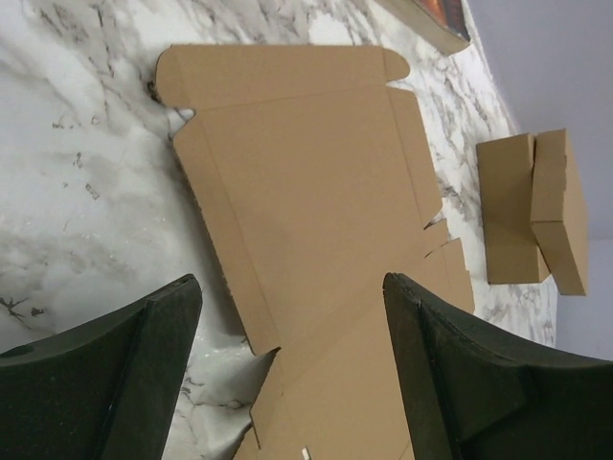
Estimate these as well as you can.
> Would a leftward sideways sweep of the gripper, in the camera's view, be the direction that could clip the book?
no
> If this image were projected onto a see-through screen, is the carton near (513, 256) on the left or right for viewers on the projector's side?
right
> Turned upside down, would this picture show the book on the gripper's right?
no
